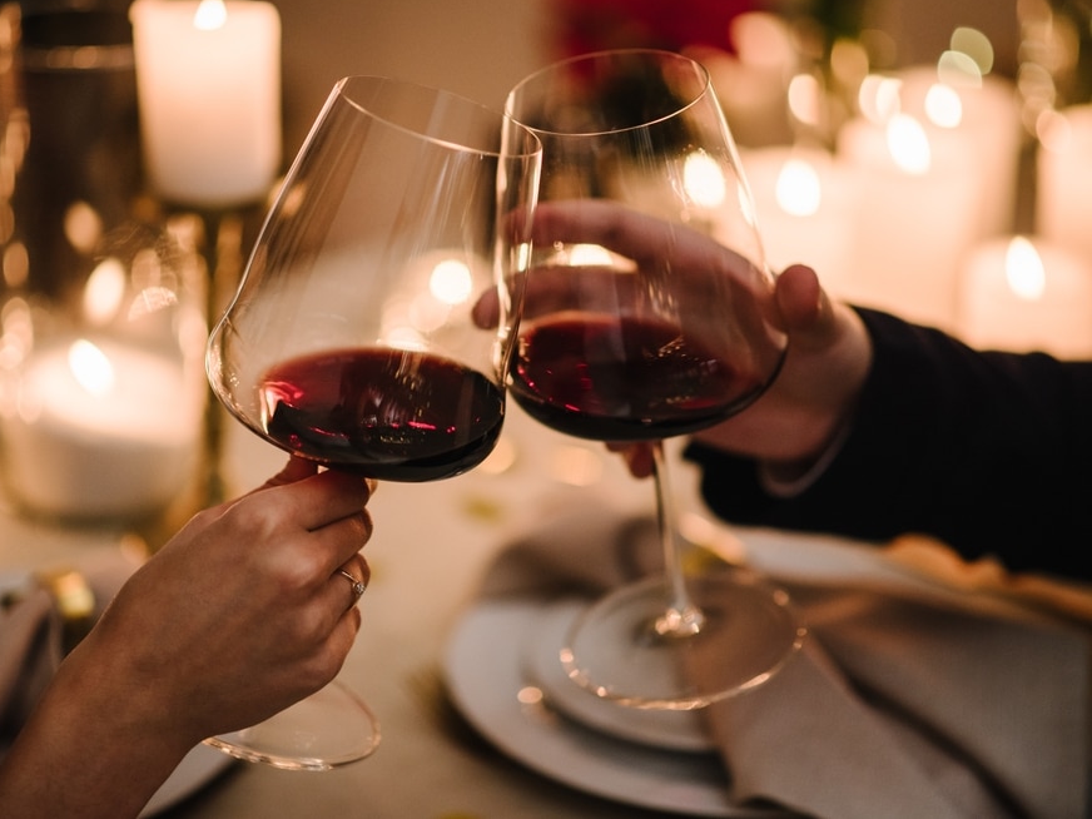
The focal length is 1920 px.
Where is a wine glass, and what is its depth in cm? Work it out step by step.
Position in the image: (377, 322)
Edges: (292, 768), (422, 87)
Apparent span = √((422 − 292)² + (768 − 87)²) = 693 px
True span ≈ 22.0 cm
Distance = focal length × true span / apparent span = 1920 × 22.0 / 693 = 61.0 cm
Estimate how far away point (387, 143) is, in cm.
59.0
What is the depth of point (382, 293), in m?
0.623
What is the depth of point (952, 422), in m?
0.769
